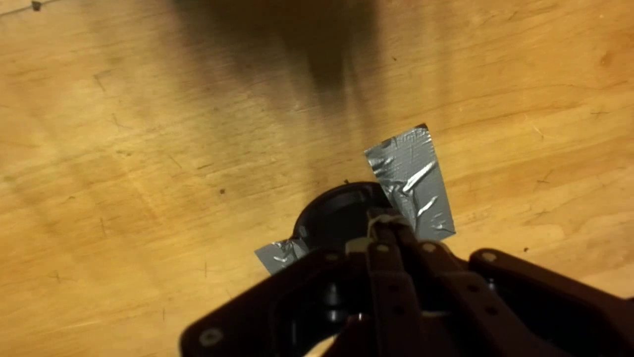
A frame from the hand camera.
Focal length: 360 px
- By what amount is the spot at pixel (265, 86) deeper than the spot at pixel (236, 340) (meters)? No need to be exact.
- Estimated 0.14 m.
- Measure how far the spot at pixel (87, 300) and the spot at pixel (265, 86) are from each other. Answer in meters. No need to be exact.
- Approximately 0.24 m.
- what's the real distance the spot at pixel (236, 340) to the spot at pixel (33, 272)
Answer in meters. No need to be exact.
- It comes to 0.28 m.
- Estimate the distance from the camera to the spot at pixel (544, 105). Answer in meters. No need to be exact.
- Approximately 0.27 m.
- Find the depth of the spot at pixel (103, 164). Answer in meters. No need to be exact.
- Estimated at 0.24 m.
